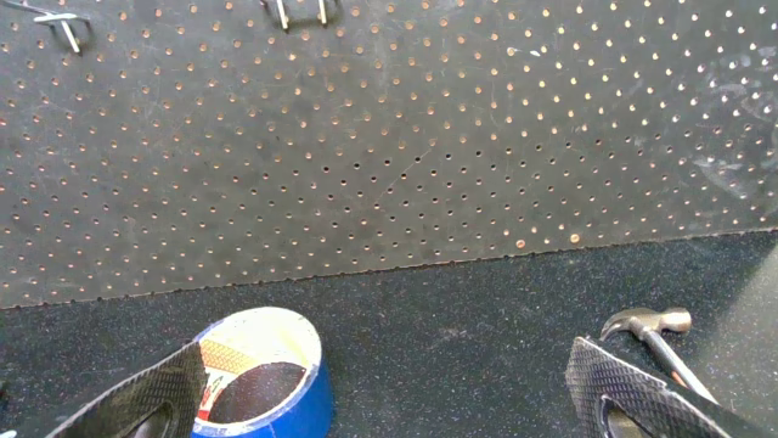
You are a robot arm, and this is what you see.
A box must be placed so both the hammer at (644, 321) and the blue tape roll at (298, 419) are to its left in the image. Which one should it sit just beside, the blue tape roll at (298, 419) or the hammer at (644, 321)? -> The hammer
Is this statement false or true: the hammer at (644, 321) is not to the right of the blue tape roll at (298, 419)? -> False
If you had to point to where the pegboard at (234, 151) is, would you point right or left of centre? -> Left
